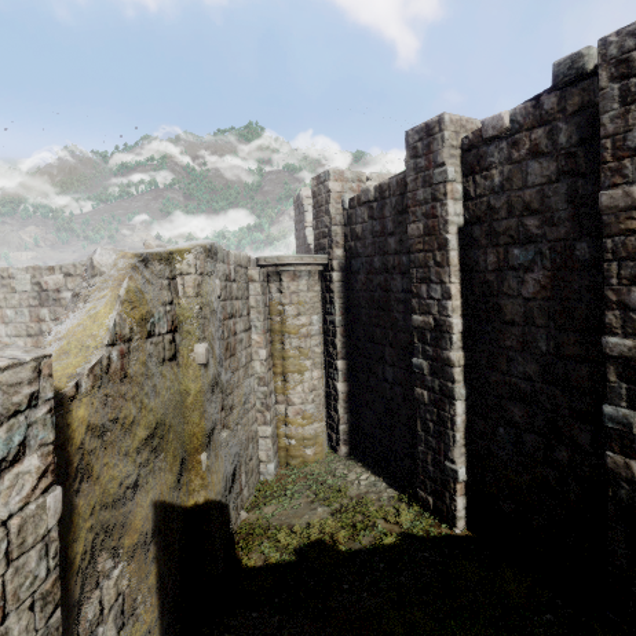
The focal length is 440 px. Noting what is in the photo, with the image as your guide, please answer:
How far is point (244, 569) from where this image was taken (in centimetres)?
862

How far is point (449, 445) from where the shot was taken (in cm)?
895

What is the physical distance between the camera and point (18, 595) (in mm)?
3439

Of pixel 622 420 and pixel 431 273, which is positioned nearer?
pixel 622 420

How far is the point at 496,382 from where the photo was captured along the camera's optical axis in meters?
8.22

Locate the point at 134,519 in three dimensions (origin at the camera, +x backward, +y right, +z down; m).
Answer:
(-5.52, -2.21, 2.44)

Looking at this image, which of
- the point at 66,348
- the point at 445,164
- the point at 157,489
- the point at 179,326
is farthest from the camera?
the point at 445,164

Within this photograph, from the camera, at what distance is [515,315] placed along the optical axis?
7.71m

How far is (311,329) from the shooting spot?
13.1 m

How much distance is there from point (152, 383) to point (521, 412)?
618cm

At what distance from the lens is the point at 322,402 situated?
13.8m

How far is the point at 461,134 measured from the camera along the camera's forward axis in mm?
8594

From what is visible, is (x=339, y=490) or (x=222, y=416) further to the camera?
(x=339, y=490)

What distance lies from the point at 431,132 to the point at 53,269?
10876mm

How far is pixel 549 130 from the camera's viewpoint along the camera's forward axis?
6845 millimetres

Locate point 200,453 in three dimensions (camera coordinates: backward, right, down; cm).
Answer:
(-737, -191, 222)

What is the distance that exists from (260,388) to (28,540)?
8758 mm

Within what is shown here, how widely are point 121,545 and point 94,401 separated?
1.83m

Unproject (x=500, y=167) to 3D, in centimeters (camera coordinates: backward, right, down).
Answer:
(-777, 331, -274)

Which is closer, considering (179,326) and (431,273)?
(179,326)

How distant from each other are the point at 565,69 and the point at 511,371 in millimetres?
4986

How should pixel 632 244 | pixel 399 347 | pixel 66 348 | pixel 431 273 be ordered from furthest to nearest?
1. pixel 399 347
2. pixel 431 273
3. pixel 632 244
4. pixel 66 348

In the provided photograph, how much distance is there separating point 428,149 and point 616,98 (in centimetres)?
374
